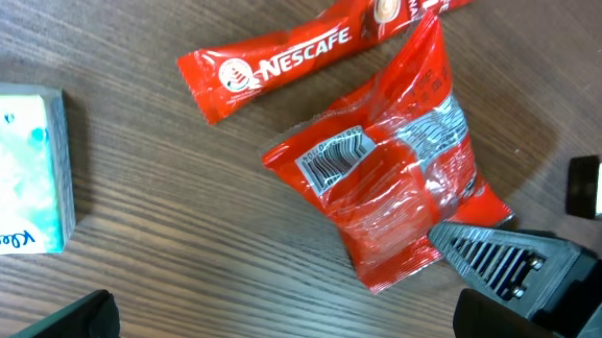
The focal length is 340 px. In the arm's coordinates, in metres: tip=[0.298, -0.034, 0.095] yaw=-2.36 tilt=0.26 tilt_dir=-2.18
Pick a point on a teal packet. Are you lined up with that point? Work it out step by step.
Teal packet: pixel (13, 208)
Spot straight below the gripper: (236, 174)
Gap right in the image ≈ -0.098 m
Gap up in the image ≈ 0.004 m
Image right, in the arm's axes = (cos(yaw), sin(yaw)) = (cos(-2.36), sin(-2.36)) = (-0.710, -0.704)
Image up, in the arm's axes = (-sin(yaw), cos(yaw)) = (0.704, -0.710)
Move = gap right × image right + gap up × image up = -0.098 × (-0.710, -0.704) + 0.004 × (0.704, -0.710) = (0.072, 0.066) m
Target = tip + move = (0.298, -0.034) + (0.072, 0.066) = (0.370, 0.032) m
Distance to move = √(0.072² + 0.066²) = 0.098 m
Lined up (within 0.02 m)? 0.098 ≥ 0.02, so no
